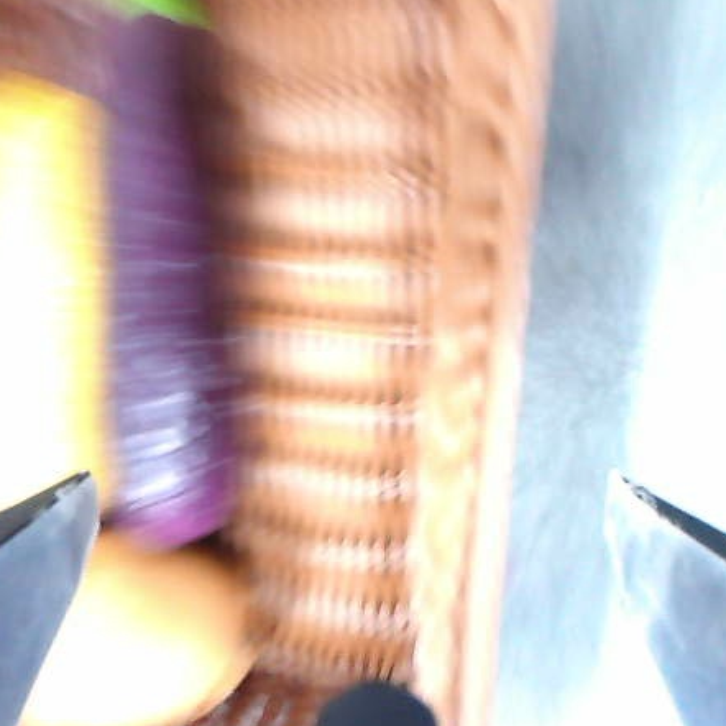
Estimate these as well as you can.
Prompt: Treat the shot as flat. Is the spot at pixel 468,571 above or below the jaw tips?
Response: below

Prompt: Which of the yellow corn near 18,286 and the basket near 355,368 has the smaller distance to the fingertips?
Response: the basket

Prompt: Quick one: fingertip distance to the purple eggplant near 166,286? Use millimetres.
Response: about 87 mm

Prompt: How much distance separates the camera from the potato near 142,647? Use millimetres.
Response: about 98 mm

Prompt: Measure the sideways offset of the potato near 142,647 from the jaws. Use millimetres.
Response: left 30 mm

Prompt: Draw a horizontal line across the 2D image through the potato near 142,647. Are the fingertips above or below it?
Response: above

